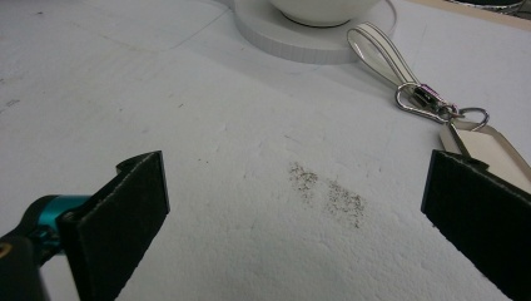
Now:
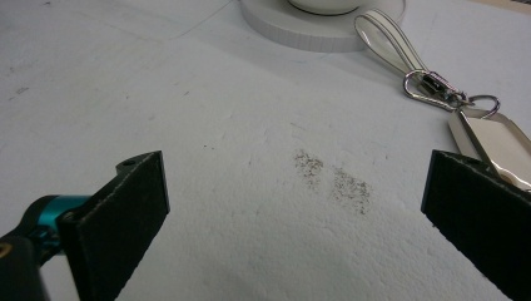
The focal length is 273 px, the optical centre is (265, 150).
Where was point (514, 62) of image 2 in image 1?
[501, 74]
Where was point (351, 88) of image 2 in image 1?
[344, 100]
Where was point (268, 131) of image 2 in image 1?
[263, 143]
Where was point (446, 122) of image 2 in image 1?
[437, 134]
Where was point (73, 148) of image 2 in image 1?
[65, 162]
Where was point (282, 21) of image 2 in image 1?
[276, 33]
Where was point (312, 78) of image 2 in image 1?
[306, 90]
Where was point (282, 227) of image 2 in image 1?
[277, 242]
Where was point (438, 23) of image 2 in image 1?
[428, 35]
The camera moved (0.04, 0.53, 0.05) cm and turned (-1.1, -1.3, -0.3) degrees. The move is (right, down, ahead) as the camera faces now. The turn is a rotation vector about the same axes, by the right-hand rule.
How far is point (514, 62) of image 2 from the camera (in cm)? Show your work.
In image 1: (501, 74)
Lens distortion: small
Corrected for the turn = (501, 74) rotated by (1.1, 1.3, 0.3) degrees = (514, 68)
Parallax in y = 68 - 62 = 6 px, too small to triangulate
Estimated depth: about 23.6 cm
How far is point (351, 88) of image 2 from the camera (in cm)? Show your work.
In image 1: (344, 100)
Lens distortion: small
Corrected for the turn = (344, 100) rotated by (1.1, 1.3, 0.3) degrees = (351, 95)
Parallax in y = 95 - 88 = 7 px, too small to triangulate
Estimated depth: about 21.2 cm
